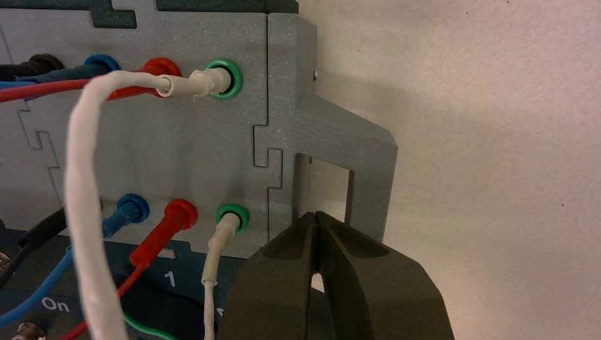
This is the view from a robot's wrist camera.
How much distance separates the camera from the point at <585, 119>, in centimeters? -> 13.7 cm
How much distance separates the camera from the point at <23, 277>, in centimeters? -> 16.3 cm
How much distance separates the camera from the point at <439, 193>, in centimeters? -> 16.0 cm
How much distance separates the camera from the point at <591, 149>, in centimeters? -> 14.2 cm
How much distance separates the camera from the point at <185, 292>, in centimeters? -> 14.9 cm
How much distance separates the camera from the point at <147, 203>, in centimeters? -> 12.8 cm
